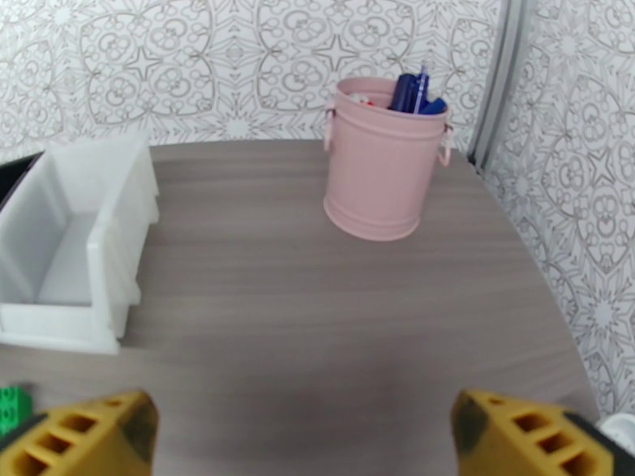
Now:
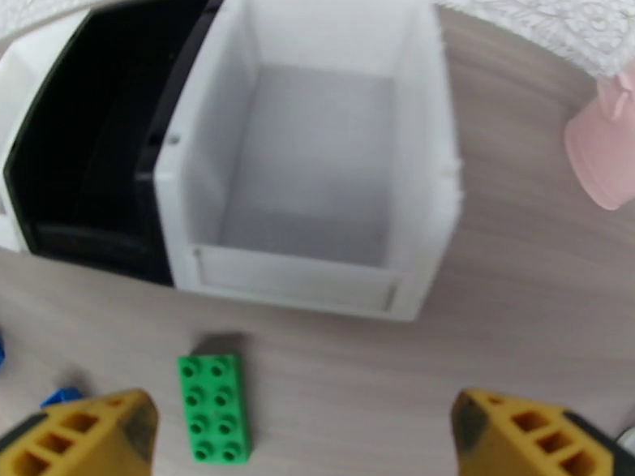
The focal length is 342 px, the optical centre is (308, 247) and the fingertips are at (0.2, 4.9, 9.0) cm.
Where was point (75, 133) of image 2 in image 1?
out of view
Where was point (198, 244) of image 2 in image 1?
out of view
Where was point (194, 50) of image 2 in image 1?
[11, 193]
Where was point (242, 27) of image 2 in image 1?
[46, 181]
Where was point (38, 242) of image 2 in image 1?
out of view
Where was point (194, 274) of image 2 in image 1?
out of view
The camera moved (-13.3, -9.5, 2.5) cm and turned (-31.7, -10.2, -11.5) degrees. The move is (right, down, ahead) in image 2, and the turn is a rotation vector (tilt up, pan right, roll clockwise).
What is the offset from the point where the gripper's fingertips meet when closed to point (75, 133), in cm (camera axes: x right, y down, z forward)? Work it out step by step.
Match in image 1: out of view, so can't triangulate
Depth by eye ~ 18.5 cm
Right of the camera ~ -16.5 cm
Down from the camera ~ -8.1 cm
Offset = (right, down, depth) - fingertips = (-16.5, -8.1, 18.5) - (0.2, 4.9, 9.0) = (-16.7, -13.0, 9.5) cm
Would closing now pinch that exact spot? no
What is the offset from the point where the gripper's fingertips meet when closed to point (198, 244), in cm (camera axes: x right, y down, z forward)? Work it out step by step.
Match in image 1: out of view, so can't triangulate
Depth by eye ~ 15.0 cm
Right of the camera ~ -5.0 cm
Down from the camera ~ -0.1 cm
Offset = (right, down, depth) - fingertips = (-5.0, -0.1, 15.0) - (0.2, 4.9, 9.0) = (-5.2, -5.0, 6.0) cm
Would closing now pinch that exact spot? no
